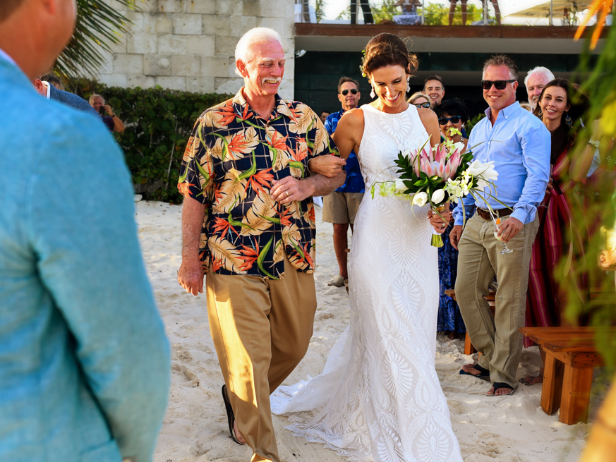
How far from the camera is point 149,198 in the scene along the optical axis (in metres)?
11.7

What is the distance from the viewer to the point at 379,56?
370cm

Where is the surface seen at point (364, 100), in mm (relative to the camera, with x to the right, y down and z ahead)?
(1540, -3572, 17635)

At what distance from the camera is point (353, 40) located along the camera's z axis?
16002mm

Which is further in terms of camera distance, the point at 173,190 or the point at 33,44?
the point at 173,190

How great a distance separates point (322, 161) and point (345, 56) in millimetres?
14175

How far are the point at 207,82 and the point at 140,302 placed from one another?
11.9 meters

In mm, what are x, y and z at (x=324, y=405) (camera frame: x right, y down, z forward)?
(107, 1114, 4137)

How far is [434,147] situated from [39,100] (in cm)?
287

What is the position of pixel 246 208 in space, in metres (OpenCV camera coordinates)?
(-0.32, -0.12, 3.39)

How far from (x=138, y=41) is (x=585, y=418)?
10728mm

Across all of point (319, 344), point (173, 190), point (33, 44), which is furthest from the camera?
point (173, 190)

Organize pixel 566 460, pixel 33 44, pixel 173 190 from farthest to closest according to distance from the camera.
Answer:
pixel 173 190
pixel 566 460
pixel 33 44

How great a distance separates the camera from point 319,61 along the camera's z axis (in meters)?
17.0

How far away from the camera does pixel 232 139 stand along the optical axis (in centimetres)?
342

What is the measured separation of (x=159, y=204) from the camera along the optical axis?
1139 centimetres

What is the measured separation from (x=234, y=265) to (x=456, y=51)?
49.8 feet

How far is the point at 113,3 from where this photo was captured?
12.0 m

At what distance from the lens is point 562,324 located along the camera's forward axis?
485 cm

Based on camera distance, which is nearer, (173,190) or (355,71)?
(173,190)

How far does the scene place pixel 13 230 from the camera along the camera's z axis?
102 cm

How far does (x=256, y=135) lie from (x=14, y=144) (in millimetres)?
2447

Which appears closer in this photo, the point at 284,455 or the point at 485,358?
the point at 284,455
